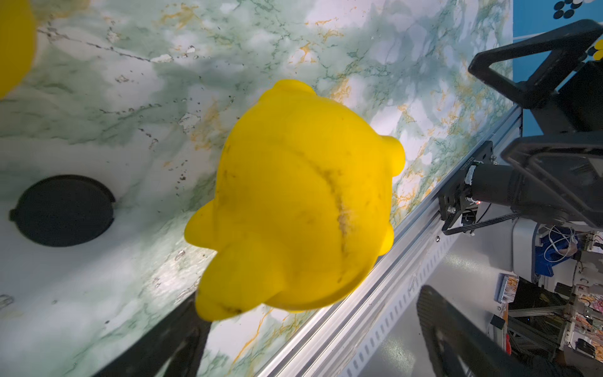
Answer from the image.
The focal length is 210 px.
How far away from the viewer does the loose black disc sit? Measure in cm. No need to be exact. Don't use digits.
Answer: Eleven centimetres
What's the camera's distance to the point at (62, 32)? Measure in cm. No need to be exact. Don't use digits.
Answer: Ten centimetres
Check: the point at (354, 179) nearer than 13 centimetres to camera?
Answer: Yes
